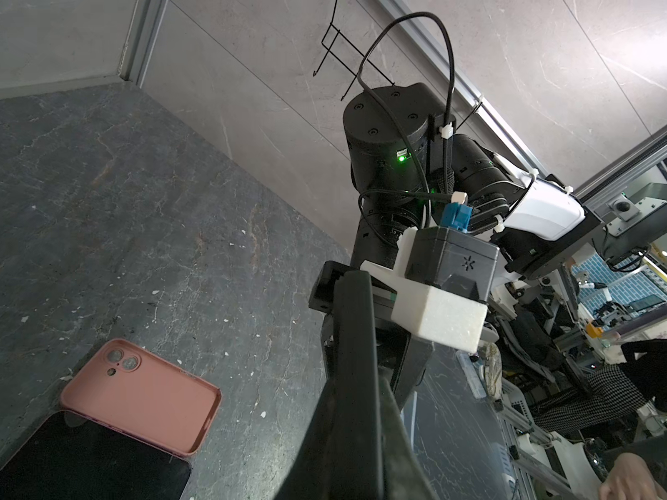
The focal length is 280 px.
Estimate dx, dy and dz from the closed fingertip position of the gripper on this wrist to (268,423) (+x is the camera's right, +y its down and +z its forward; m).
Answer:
(-0.097, 0.183, 0.321)

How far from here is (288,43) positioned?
61.0 cm

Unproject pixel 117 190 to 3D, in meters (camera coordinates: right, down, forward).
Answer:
(-0.350, -0.092, 0.486)

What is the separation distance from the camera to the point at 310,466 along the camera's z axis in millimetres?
64

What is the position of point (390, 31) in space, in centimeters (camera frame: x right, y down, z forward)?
(12.1, -42.9, 55.8)

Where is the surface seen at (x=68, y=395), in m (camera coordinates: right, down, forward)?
(-0.270, 0.139, 0.320)

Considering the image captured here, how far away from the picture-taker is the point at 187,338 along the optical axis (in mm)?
419

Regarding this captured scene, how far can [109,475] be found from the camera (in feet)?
1.002

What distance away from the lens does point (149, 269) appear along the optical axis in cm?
44.4

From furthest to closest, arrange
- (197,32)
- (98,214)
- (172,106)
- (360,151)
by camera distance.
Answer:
(172,106) → (197,32) → (98,214) → (360,151)

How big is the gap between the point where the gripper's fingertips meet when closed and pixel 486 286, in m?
0.068

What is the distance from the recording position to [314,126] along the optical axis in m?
0.698

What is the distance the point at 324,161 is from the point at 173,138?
0.343 metres

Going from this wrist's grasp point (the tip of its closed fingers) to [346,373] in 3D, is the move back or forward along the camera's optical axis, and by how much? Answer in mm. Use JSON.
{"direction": "back", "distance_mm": 20}

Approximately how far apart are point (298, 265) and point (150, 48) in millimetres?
573

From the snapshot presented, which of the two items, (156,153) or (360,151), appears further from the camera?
(156,153)

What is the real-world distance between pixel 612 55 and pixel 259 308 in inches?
33.03

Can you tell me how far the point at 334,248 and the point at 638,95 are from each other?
75.3 centimetres

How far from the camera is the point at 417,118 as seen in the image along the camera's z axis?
0.170 m

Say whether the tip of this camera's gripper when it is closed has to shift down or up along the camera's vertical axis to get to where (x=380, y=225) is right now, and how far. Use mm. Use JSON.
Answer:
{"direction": "up", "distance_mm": 66}

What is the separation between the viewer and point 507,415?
79.2cm

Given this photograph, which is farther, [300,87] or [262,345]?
[300,87]

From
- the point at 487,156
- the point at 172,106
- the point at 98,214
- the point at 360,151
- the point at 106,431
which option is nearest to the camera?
the point at 360,151

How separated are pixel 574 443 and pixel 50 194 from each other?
134.8cm

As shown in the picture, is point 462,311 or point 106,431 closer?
point 462,311

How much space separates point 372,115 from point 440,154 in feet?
0.181

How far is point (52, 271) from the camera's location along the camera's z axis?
37.3cm
